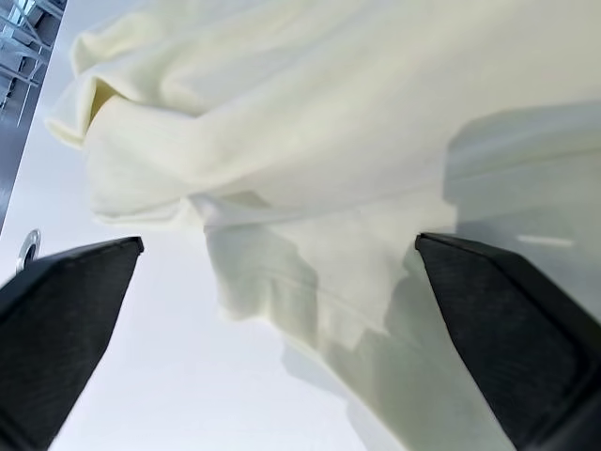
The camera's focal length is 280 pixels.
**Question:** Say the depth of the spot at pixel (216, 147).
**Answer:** 13.0 centimetres

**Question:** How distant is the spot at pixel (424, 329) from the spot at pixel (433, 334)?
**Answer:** 0.3 centimetres

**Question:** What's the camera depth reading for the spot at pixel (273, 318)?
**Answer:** 10.6 centimetres

